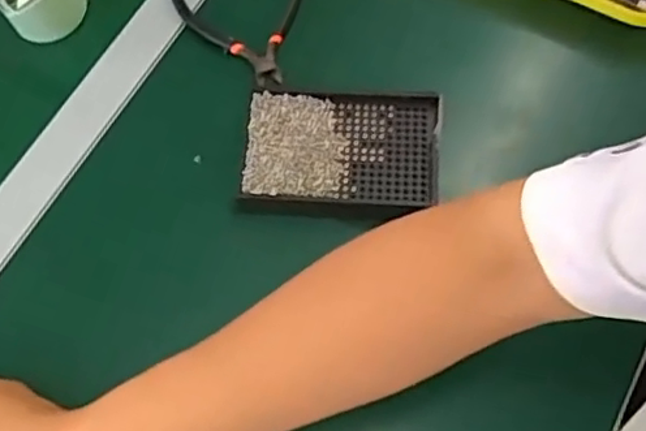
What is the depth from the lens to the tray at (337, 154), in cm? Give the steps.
Edge pixels: (244, 149), (438, 159)
Physical span parallel to the image plane ≈ 13.6 cm
Apparent span = √((438 - 244)² + (159 - 149)²) = 194 px
Focal length ≈ 750 px
Depth = focal length × physical span / apparent span = 750 × 13.6 / 194 = 52.6 cm
